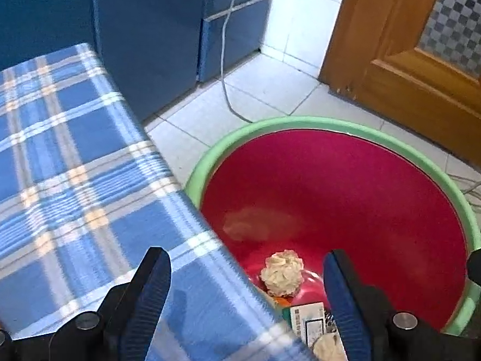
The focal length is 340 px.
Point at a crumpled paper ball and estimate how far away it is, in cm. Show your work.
Location: (283, 274)
Edge pixels: (260, 271), (303, 275)
Apparent size = sqrt((303 - 260)**2 + (275 - 271)**2) = 43 px
Actual size ~ 5.8 cm
Distance from the camera = focal length * actual size / apparent size = 340 * 5.8 / 43 = 45.9 cm
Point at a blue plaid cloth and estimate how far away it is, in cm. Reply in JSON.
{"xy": [2, 177], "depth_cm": 19.5}
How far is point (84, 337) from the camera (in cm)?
6.6
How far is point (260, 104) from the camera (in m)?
1.17
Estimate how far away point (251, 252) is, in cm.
44.6
